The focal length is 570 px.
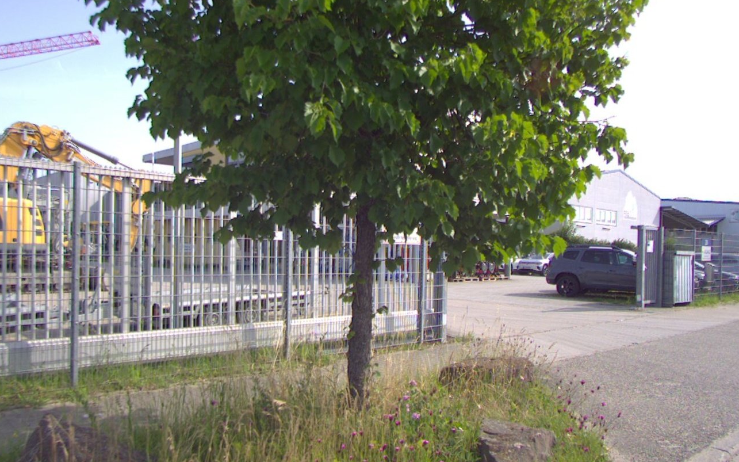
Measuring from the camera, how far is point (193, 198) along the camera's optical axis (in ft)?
9.58

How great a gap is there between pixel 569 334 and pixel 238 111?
892cm

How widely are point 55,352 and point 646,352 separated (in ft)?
25.9

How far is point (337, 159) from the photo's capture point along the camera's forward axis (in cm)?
302

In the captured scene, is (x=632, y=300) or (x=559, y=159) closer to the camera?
(x=559, y=159)

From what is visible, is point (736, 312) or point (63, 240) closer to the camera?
point (63, 240)

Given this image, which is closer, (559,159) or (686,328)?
(559,159)

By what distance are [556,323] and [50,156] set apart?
380 inches

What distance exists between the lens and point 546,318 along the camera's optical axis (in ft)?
41.3

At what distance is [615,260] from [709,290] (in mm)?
2616

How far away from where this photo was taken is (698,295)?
17.3 meters

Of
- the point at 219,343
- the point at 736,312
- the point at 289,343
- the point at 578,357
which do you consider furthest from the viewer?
the point at 736,312

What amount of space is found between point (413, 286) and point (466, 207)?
5.47 metres

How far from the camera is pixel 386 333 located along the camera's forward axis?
854 centimetres

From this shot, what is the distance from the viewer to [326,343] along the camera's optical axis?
8145 millimetres

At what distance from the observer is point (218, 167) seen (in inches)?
125

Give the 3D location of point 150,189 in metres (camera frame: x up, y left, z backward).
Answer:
(0.24, 1.28, -3.23)

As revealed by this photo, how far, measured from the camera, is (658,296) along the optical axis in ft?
53.1

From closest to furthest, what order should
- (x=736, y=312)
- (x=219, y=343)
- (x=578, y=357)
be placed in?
(x=219, y=343) → (x=578, y=357) → (x=736, y=312)

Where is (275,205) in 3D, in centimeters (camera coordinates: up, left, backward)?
(14, 53, -316)

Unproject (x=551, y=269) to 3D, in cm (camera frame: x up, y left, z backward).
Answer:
(-127, -607, -1995)

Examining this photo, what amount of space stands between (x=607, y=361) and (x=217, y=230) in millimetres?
6438

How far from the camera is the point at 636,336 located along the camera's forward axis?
1057 cm
